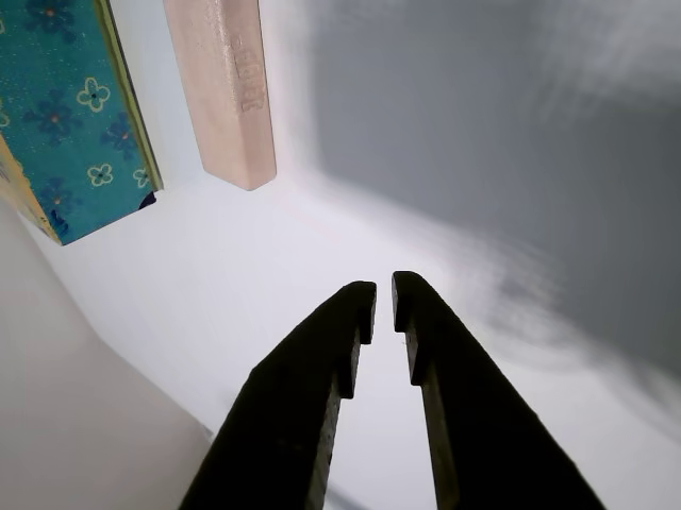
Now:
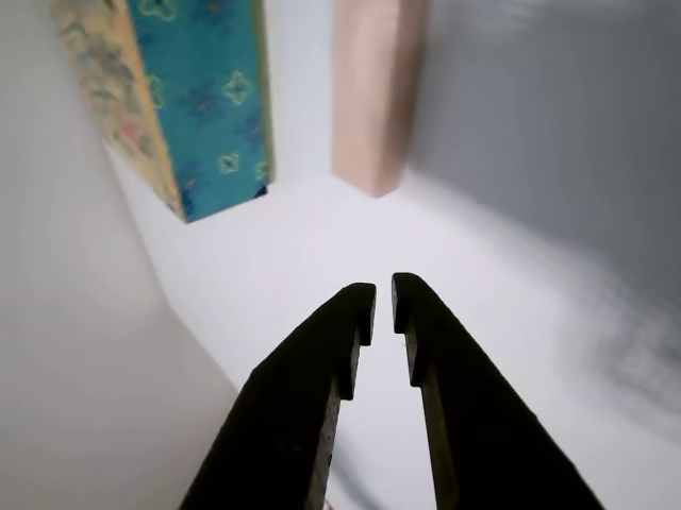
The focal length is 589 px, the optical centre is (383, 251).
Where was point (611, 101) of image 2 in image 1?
[436, 75]
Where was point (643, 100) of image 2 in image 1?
[468, 70]
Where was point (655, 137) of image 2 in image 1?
[485, 106]
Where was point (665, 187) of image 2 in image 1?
[501, 155]
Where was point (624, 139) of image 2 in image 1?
[452, 112]
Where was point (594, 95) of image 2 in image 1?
[418, 71]
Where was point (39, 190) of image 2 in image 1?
out of view
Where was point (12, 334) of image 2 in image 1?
out of view
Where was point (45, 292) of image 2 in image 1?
out of view
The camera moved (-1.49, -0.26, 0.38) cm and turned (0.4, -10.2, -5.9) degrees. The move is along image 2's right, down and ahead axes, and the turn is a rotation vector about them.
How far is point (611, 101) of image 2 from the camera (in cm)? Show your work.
Same point in image 1: (436, 75)
Lens distortion: too large to triangulate
Depth by eye ≈ 13.2 cm
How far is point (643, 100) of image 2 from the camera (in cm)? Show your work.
Same point in image 1: (468, 70)
Lens distortion: too large to triangulate
Depth by eye ≈ 12.5 cm
